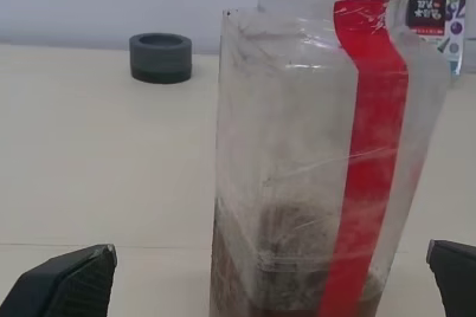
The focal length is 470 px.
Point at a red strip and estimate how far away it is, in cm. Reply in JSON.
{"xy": [360, 19], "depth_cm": 10.3}
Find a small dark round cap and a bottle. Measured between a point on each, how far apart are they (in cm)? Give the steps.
Small dark round cap: at (160, 56), depth: about 47.5 cm
Bottle: at (334, 91), depth: about 10.0 cm
Offset in the image plane: about 17.2 cm
Depth offset = 47.5 - 10.0 = 37.5 cm
Distance = sqrt(offset in the image plane^2 + depth offset^2) = sqrt(17.2^2 + 37.5^2) = 41.3 cm
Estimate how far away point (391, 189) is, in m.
0.116
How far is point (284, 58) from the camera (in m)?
0.100
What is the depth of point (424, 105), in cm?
10.6
